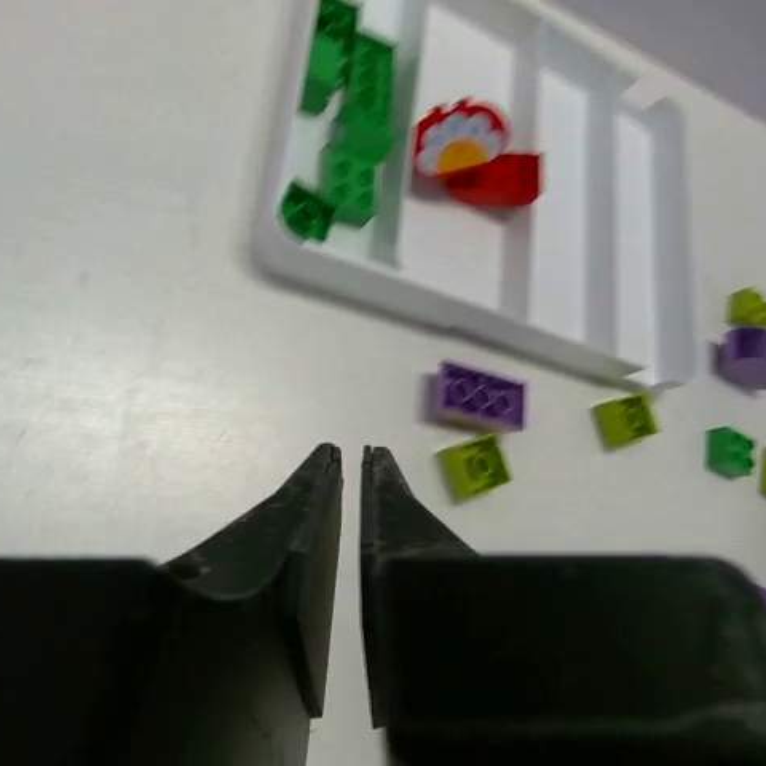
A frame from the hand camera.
Which way should the gripper move sideways to back away from the green brick located at 473,463, right or left, from the camera's view? left
If the next step is grabbing the purple brick located at 473,398, which way, left or right in the camera image, should the gripper head? right
